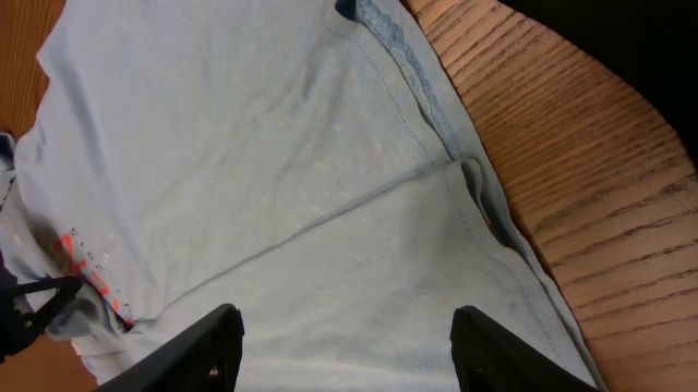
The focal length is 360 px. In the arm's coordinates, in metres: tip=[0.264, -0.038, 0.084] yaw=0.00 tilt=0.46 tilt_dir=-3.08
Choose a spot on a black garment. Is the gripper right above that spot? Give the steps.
Black garment: at (636, 33)
Going straight down, the gripper lands at: (433, 190)
Error right in the image: about 0.059 m
Error up in the image: about 0.070 m
Image right, in the arm's axes = (cos(yaw), sin(yaw)) = (cos(0.00), sin(0.00)) = (1.000, 0.000)
Image up, in the arm's axes = (-sin(yaw), cos(yaw)) = (0.000, 1.000)
Move = error right * image right + error up * image up = 0.059 * (1.000, 0.000) + 0.070 * (0.000, 1.000) = (0.059, 0.070) m
New position = tip + move = (0.264, -0.038) + (0.059, 0.070) = (0.323, 0.032) m
Distance to move = sqrt(0.059^2 + 0.070^2) = 0.092 m
Lined up (within 0.02 m)? 0.092 >= 0.02, so no
